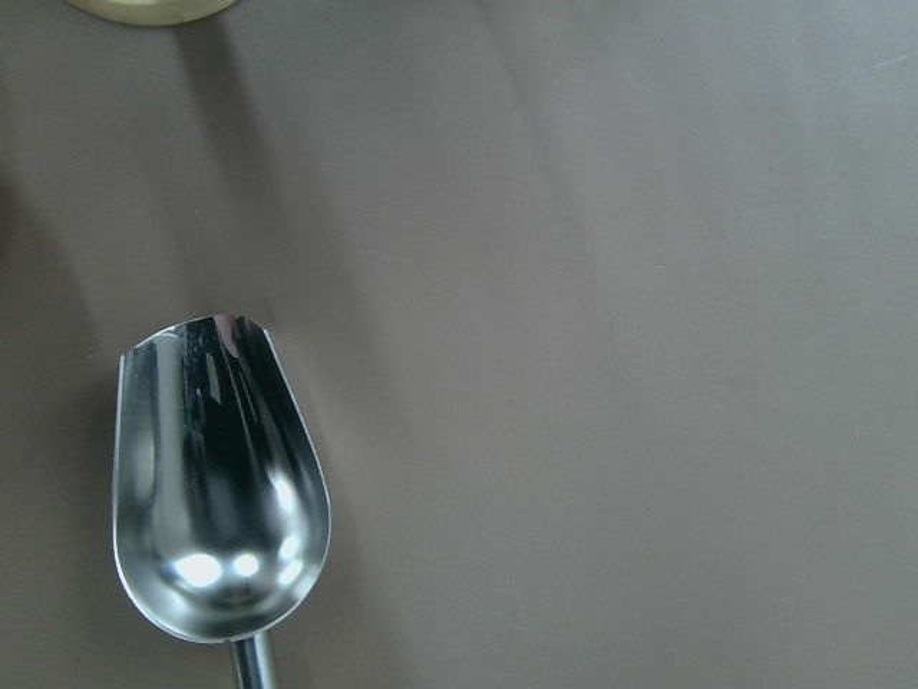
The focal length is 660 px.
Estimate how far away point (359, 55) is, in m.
0.334
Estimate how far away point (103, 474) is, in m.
0.333
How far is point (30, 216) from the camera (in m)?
0.327
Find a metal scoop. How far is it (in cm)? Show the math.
Location: (221, 495)
Edge pixels: (221, 316), (221, 640)
Span in the image = 640 - 316 = 324 px
Real span ~ 14.9 cm
Depth = focal length * real span / span in the image = 660 * 14.9 / 324 = 30.4 cm
